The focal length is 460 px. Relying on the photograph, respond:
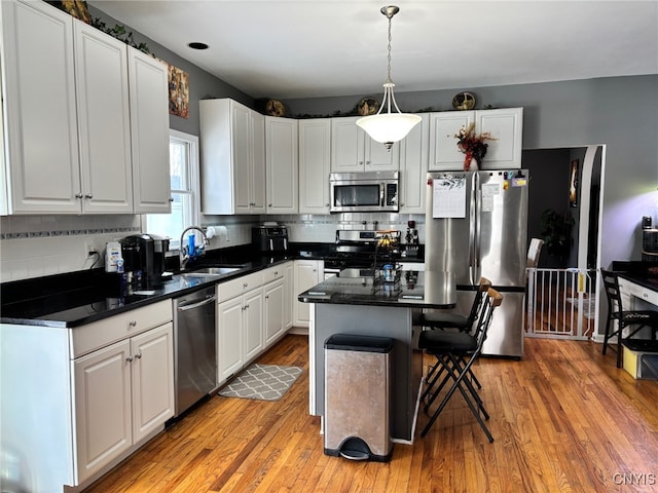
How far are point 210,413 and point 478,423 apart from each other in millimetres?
1793

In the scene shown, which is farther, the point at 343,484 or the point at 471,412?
the point at 471,412

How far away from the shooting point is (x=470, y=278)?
4387mm

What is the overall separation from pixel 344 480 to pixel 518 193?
3.00m

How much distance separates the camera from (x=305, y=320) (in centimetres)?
498

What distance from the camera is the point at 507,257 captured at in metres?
4.29

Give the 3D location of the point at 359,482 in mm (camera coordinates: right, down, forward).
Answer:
(157, 1219, 2367)

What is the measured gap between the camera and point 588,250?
713 cm

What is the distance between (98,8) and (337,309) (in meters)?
2.52

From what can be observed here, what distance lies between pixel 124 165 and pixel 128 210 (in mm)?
272

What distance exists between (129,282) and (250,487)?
146 centimetres

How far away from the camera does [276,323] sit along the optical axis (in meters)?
4.58

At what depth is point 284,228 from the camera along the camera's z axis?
5391 millimetres

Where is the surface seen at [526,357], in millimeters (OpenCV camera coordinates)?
(1893, 1067, 4383)

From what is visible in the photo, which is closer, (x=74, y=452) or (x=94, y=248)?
(x=74, y=452)

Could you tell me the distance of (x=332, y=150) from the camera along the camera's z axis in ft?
16.8

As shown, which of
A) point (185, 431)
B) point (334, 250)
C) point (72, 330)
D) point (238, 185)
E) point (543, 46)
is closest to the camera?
point (72, 330)

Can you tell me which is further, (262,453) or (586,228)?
(586,228)

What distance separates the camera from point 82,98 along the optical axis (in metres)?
2.45

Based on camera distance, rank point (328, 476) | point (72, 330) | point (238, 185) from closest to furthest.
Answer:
point (72, 330) < point (328, 476) < point (238, 185)

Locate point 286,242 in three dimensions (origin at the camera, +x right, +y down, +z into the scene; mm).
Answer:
(-500, -42, 5371)

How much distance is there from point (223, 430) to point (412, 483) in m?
1.24

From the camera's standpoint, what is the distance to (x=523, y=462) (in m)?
2.56
